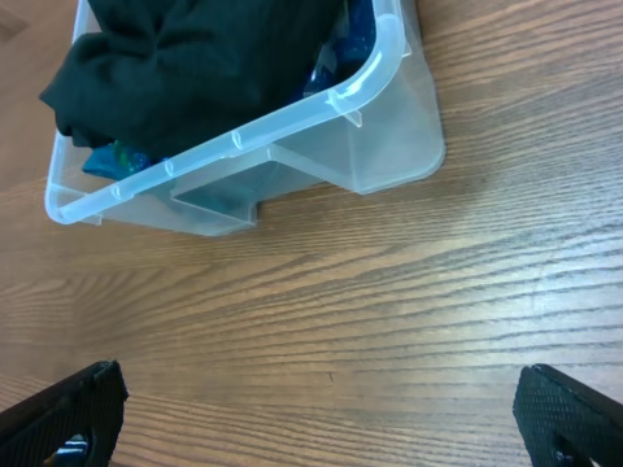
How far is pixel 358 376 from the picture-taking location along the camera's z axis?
28.6 centimetres

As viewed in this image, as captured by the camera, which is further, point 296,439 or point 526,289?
point 296,439

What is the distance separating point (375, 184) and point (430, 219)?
4.7 centimetres

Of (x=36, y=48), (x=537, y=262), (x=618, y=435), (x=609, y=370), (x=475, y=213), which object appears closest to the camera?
(x=618, y=435)

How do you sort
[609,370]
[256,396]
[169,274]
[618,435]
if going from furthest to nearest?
[169,274] > [256,396] > [609,370] > [618,435]

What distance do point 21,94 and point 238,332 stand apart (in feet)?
2.382

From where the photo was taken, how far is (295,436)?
0.303m

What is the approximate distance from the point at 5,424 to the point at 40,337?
0.561 m

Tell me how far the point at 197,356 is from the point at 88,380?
30.8 centimetres

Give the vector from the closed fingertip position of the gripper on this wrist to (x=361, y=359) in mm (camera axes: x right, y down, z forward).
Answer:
(33, 52, 193)

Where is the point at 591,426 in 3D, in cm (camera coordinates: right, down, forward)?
(4.7, 3.2, 6.9)

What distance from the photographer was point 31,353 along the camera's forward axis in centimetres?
53.5

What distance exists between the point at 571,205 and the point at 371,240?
12.8 cm

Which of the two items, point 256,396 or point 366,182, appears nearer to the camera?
point 366,182

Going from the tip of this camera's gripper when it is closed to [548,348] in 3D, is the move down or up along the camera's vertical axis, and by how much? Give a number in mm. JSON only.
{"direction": "down", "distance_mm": 29}

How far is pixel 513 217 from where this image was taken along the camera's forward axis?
255 mm

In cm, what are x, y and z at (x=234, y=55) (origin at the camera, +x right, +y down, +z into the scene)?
(-4.1, -9.5, 22.3)

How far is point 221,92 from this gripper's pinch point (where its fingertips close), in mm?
182

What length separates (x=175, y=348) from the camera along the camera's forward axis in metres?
0.392

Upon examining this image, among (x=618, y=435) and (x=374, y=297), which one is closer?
(x=618, y=435)

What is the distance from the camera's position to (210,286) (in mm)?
385

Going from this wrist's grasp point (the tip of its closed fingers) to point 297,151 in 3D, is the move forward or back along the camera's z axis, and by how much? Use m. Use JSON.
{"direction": "forward", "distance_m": 0.143}

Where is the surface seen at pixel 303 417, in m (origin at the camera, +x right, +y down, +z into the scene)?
(-0.006, 0.132, 0.302)

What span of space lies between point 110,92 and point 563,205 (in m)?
0.261

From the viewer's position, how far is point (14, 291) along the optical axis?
60.2 cm

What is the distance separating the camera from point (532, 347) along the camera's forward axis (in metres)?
0.233

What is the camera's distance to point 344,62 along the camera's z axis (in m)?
0.279
